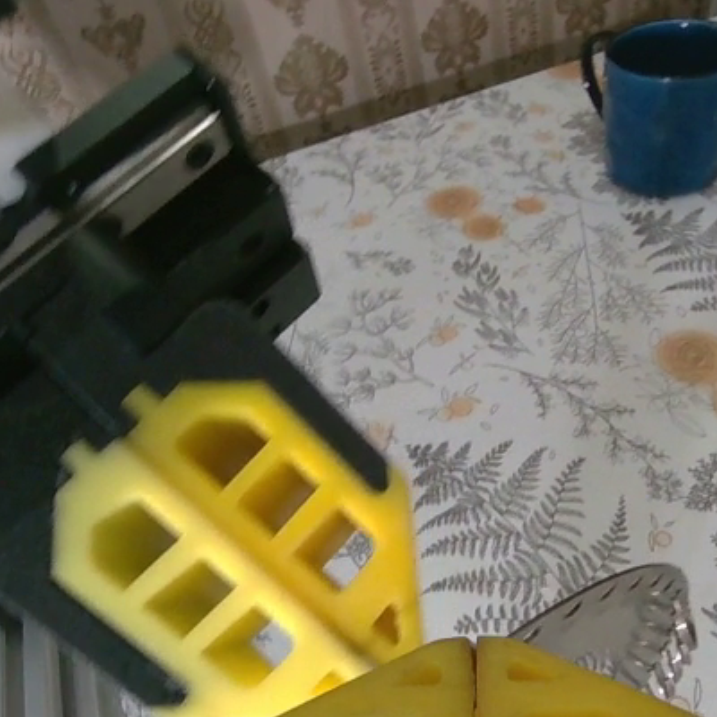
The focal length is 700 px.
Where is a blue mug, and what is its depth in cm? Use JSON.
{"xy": [669, 104], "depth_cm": 42.4}
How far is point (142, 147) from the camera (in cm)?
11.3
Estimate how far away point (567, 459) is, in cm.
34.7
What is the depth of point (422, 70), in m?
0.663
